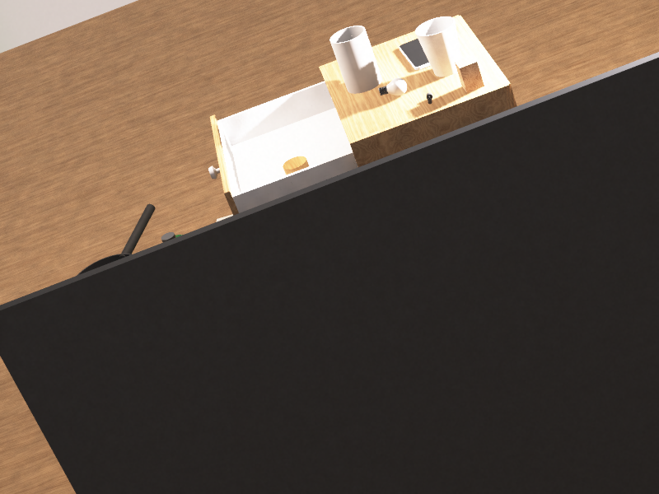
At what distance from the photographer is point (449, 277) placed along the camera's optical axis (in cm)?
254.0

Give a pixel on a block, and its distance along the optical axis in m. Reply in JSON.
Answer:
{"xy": [469, 73], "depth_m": 2.620}

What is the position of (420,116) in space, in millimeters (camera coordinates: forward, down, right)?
(2615, -247, 172)

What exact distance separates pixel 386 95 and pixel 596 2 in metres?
2.919

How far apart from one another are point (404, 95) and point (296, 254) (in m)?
0.455

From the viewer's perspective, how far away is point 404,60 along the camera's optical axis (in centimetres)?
286.4

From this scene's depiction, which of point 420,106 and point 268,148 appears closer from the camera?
point 420,106

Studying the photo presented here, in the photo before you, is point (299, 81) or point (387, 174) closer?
point (387, 174)

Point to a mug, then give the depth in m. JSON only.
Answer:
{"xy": [356, 59], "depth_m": 2.758}

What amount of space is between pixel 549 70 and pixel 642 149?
2.626m

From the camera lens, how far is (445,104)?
2624 millimetres

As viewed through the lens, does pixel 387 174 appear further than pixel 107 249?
No

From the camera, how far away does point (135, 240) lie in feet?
10.616

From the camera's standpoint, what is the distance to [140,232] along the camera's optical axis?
3.255 meters

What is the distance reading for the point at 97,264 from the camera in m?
3.215

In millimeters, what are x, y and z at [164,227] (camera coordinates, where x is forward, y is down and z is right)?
(4997, -70, -597)

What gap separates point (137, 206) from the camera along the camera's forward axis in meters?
5.224

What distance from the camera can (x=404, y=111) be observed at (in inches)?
104.65

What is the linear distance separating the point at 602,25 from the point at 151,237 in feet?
6.161
